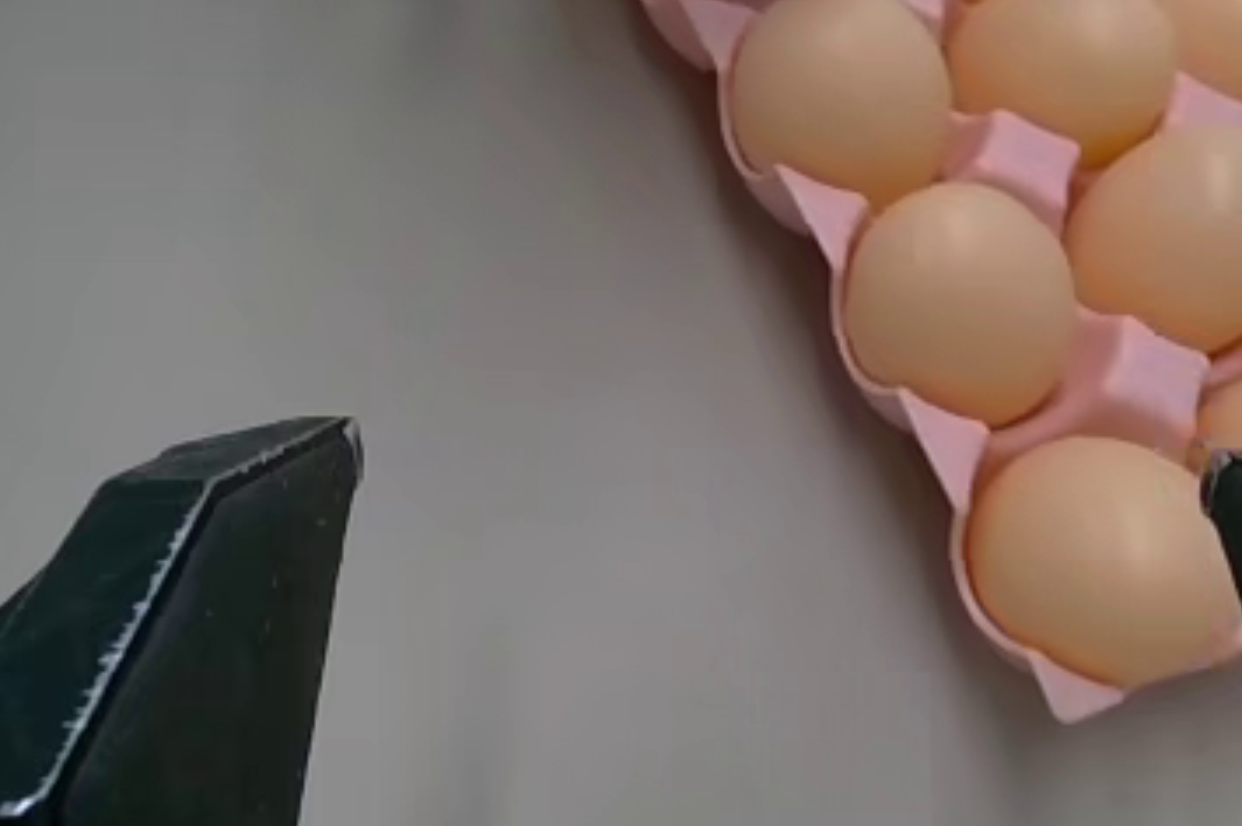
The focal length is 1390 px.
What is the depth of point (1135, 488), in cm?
21.2
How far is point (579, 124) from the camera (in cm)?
28.0
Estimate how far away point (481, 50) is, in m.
0.283
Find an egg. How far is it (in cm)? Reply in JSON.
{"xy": [960, 313], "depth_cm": 22.2}
